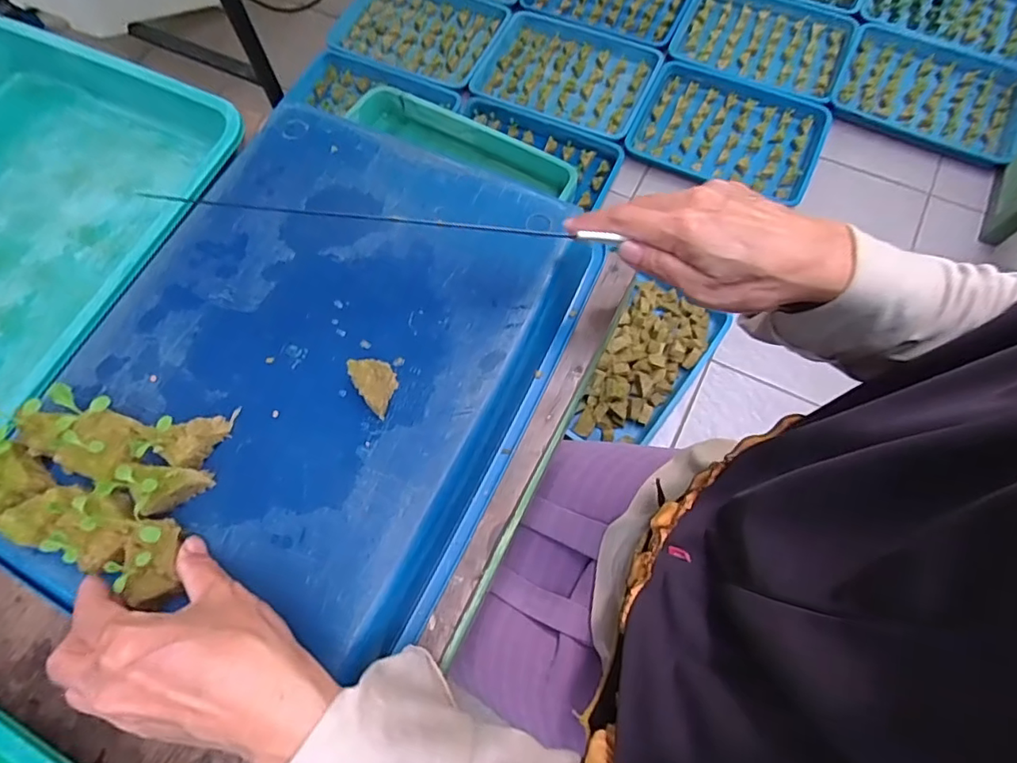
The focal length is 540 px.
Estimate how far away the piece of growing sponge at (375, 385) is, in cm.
34.1
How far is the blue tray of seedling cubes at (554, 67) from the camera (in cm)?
131.6
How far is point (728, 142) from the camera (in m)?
1.219
